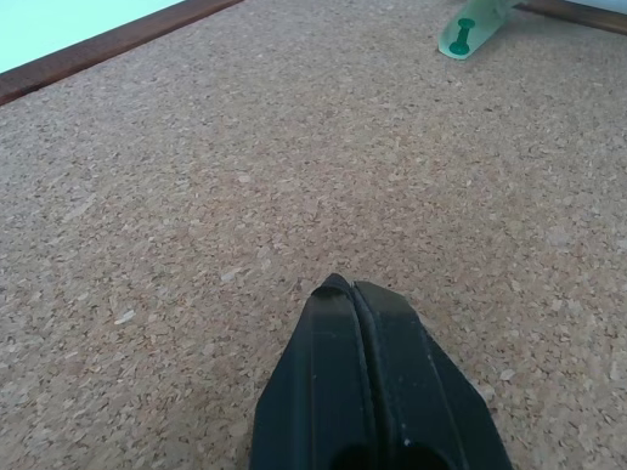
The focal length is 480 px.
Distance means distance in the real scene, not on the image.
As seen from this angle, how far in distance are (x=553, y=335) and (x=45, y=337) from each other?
0.378 feet

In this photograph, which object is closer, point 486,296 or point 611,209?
point 486,296

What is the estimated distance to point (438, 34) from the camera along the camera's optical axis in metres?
0.217

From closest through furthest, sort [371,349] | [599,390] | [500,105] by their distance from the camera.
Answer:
[371,349], [599,390], [500,105]

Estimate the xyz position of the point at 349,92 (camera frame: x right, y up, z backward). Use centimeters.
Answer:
(1.4, 5.3, -18.0)

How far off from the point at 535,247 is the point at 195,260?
89 millimetres

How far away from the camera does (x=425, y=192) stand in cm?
14.0

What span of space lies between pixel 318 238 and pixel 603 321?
2.81 inches

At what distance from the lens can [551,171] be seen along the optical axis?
14.7 centimetres

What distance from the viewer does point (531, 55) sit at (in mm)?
203

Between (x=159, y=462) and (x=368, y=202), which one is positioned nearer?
(x=159, y=462)

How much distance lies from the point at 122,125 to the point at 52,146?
0.023 meters

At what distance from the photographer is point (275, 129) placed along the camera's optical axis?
163mm

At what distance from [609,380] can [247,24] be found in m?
0.203

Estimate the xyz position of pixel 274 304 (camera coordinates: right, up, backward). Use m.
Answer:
(-0.009, -0.017, -0.112)

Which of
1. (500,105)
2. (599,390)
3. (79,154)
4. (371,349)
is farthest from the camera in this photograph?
(500,105)

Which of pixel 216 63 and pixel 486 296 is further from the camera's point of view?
pixel 216 63

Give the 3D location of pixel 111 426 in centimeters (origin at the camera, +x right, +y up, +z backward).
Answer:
(-4.0, -3.8, -9.1)

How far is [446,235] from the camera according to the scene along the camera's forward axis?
128 mm

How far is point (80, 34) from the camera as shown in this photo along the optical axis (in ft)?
0.736

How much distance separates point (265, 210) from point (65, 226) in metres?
0.056

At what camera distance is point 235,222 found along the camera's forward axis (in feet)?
0.430

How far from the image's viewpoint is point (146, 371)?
0.328 ft
